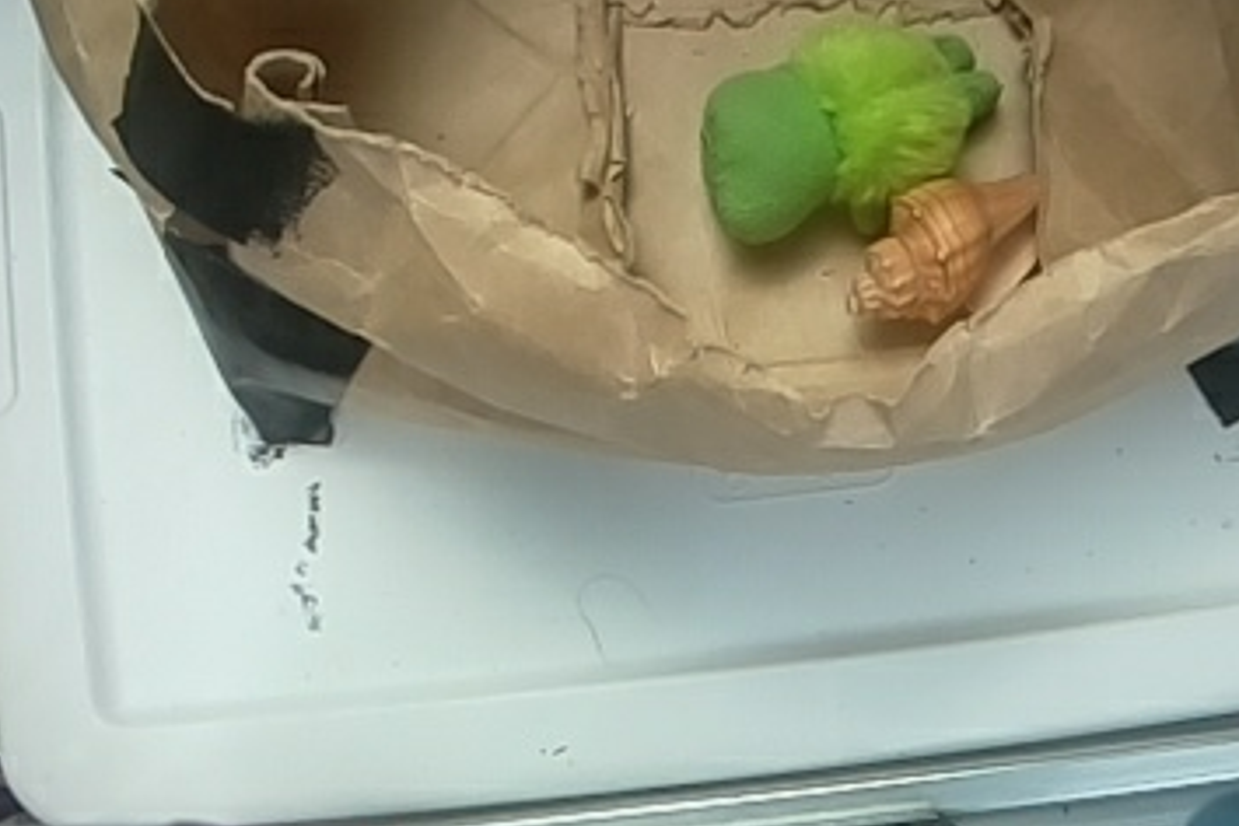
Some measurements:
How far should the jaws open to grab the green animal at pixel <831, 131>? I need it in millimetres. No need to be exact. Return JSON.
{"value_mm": 42}

